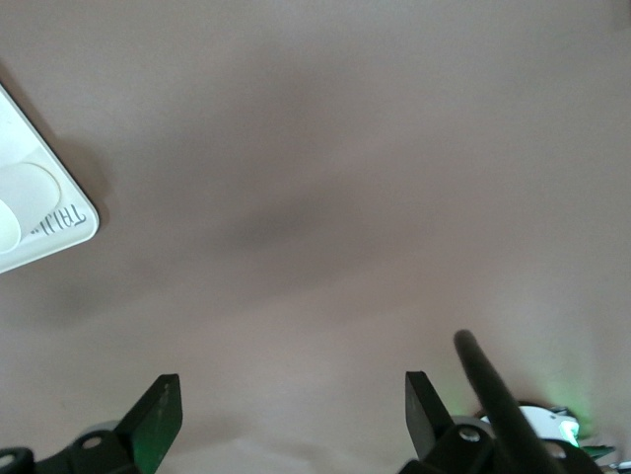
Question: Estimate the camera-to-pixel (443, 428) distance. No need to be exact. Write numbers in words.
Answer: Eleven centimetres.

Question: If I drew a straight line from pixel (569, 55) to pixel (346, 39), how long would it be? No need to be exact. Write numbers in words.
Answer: Twenty centimetres.

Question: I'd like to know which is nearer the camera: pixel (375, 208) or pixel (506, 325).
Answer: Pixel (375, 208).

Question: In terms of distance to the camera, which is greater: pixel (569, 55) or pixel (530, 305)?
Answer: Pixel (530, 305).

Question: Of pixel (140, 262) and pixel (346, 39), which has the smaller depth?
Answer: Pixel (346, 39).

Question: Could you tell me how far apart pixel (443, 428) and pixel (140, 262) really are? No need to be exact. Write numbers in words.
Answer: Forty-five centimetres.

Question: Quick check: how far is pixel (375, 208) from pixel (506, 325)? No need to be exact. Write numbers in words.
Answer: Twenty-five centimetres.

